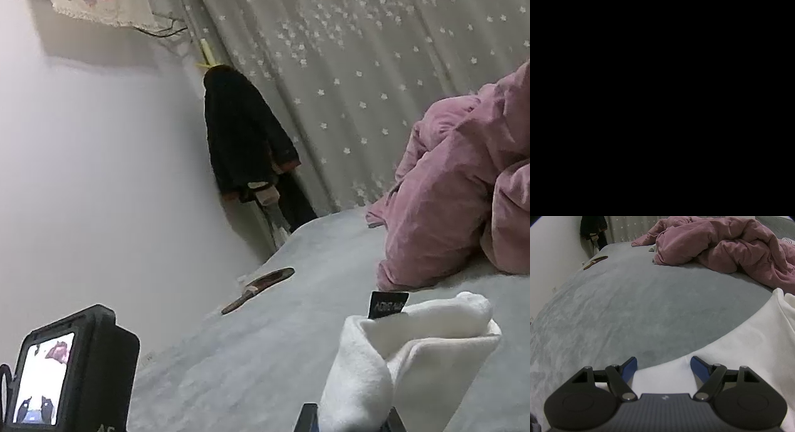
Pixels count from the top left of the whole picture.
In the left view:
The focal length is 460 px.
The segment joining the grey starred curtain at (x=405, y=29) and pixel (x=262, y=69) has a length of 87 centimeters.
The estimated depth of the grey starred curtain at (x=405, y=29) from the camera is 239 centimeters.
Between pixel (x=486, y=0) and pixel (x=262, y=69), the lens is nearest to pixel (x=486, y=0).
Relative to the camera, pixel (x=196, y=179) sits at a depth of 259 centimeters.
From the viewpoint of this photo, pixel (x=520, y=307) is 38 centimeters away.
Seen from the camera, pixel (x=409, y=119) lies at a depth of 247 centimeters.
